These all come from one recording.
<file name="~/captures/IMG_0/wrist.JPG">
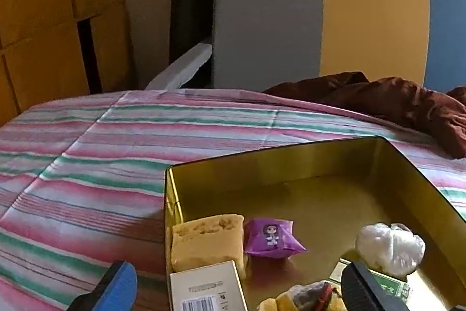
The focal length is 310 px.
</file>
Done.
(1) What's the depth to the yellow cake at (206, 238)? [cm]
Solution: 27.2 cm.
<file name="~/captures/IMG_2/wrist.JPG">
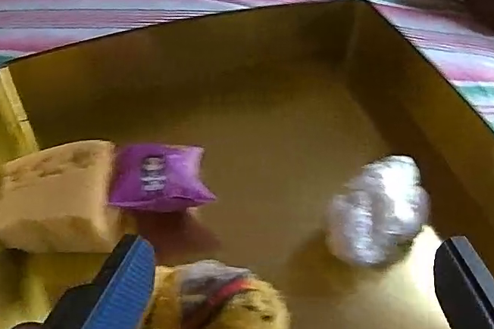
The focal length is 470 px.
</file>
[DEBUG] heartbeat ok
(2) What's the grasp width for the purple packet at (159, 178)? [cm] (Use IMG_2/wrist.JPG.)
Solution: My estimate is 4.8 cm.
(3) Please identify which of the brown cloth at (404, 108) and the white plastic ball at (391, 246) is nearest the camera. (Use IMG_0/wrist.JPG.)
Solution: I'd say the white plastic ball.
